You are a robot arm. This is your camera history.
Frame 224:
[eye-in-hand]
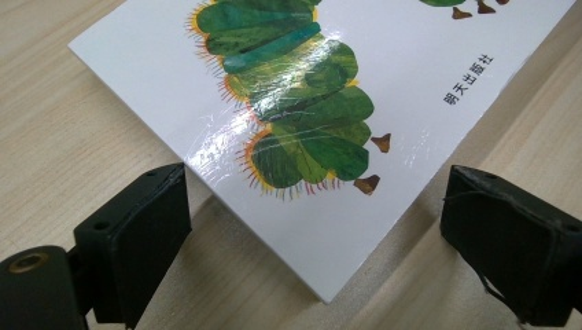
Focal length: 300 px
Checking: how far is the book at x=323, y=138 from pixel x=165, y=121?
That's roughly 49 millimeters.
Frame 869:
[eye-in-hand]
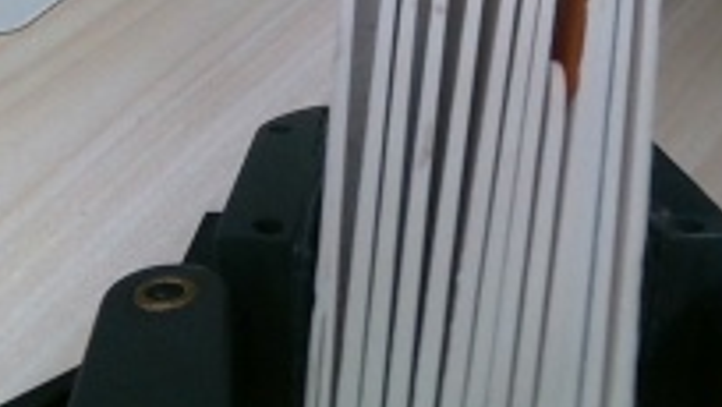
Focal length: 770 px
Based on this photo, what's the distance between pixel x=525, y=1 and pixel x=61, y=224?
They're about 145 millimeters apart.
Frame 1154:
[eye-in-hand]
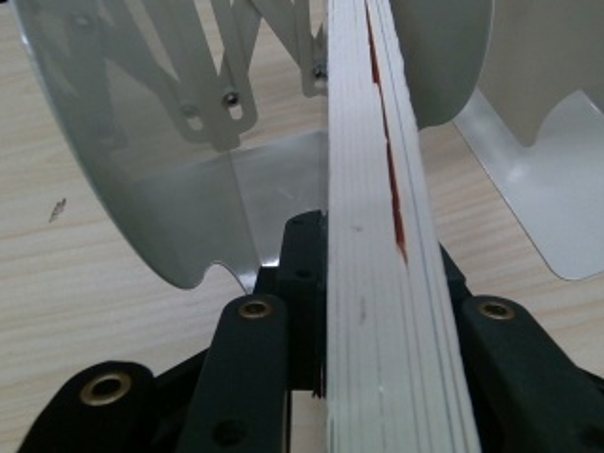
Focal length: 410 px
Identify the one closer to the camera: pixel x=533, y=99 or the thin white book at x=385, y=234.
The thin white book at x=385, y=234 is nearer.
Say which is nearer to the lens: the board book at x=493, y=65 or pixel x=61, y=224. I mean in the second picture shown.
The board book at x=493, y=65 is the nearer one.
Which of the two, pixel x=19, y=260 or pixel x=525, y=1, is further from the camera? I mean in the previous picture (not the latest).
I think pixel x=19, y=260.
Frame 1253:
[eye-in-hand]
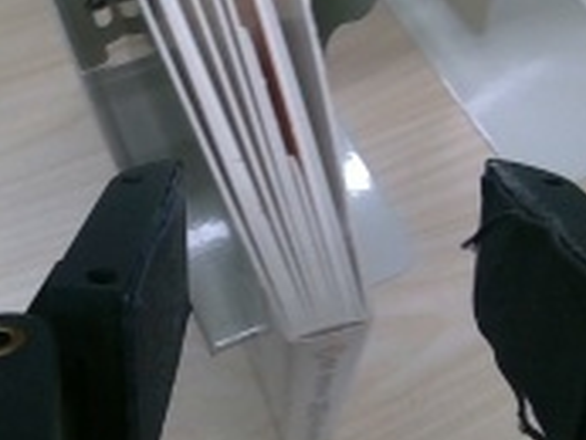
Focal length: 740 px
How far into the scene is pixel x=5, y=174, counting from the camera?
About 294 millimeters.
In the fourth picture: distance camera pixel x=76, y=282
That's 75 millimeters.
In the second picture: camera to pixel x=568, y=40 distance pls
The depth is 72 millimeters.
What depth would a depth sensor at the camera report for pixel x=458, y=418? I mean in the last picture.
About 253 millimeters from the camera.
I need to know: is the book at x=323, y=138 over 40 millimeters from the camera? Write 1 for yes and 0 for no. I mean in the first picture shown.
1
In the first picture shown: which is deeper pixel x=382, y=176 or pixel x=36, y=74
Pixel x=36, y=74 is deeper.
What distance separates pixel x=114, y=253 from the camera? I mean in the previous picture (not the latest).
I'd estimate 222 millimeters.
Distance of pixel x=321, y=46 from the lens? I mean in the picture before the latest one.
About 209 millimeters.
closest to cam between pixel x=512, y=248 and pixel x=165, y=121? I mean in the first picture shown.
Pixel x=512, y=248 is nearer.
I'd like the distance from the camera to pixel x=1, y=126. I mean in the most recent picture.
I'd say 305 millimeters.
